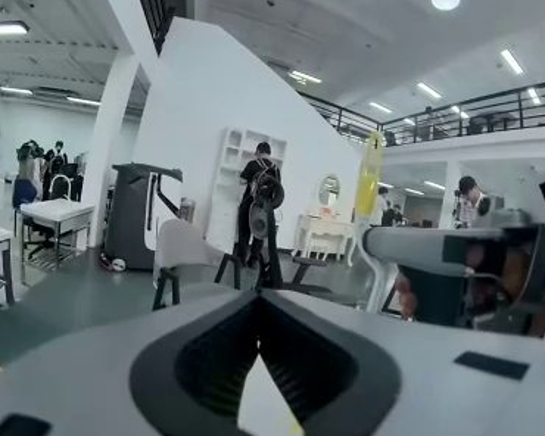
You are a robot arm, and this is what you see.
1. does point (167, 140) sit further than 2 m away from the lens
Yes
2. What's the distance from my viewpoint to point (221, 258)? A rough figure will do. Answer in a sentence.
The range from the camera to point (221, 258) is 1.4 m.
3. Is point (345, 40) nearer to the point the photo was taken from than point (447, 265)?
No
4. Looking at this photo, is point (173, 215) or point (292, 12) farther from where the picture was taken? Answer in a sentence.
Given point (173, 215) and point (292, 12), the farther one from the lens is point (292, 12).
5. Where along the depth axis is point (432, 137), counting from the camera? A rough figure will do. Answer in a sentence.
The distance between the lens and point (432, 137) is 4.7 m.
